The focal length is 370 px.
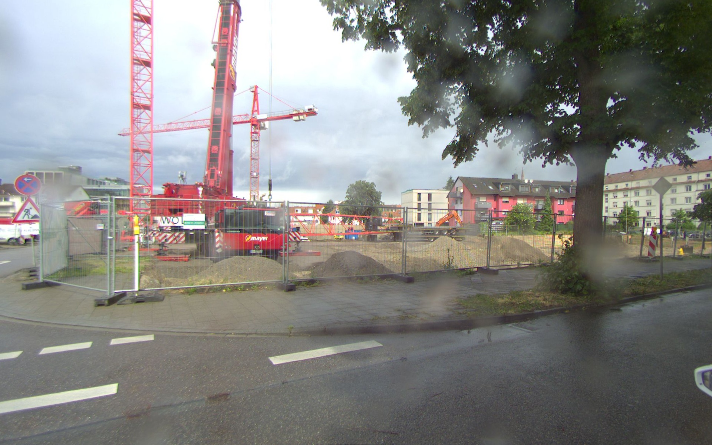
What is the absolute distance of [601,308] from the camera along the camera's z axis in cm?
802

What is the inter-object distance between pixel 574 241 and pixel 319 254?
13502 millimetres

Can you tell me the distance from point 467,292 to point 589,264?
296 centimetres

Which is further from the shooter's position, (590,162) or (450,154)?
(450,154)

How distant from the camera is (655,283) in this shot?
9954 mm

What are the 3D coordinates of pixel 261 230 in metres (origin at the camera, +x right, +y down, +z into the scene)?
(-4.19, 0.23, 15.84)

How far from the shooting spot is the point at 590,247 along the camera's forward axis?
8.45 m

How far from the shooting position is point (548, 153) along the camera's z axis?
29.2 feet

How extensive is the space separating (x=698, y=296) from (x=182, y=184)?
2246 centimetres

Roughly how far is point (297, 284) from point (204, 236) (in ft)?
41.8

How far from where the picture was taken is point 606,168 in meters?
8.32

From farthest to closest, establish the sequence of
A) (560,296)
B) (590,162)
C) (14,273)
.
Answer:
1. (14,273)
2. (590,162)
3. (560,296)

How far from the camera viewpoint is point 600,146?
8.24m

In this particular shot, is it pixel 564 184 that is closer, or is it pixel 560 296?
pixel 560 296

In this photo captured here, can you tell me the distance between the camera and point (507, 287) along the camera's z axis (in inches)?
364

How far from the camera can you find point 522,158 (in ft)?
31.4

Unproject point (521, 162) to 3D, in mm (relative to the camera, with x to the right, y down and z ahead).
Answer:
(4635, -1723, 10393)

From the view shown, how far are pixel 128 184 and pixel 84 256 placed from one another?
24.8 metres

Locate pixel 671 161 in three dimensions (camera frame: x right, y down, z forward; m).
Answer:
(15.25, -2.96, 17.82)

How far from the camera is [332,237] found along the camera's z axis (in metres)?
43.7

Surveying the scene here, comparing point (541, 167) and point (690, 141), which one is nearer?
point (541, 167)

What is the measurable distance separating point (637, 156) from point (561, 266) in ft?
46.7

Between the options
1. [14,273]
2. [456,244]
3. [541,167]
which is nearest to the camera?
[541,167]
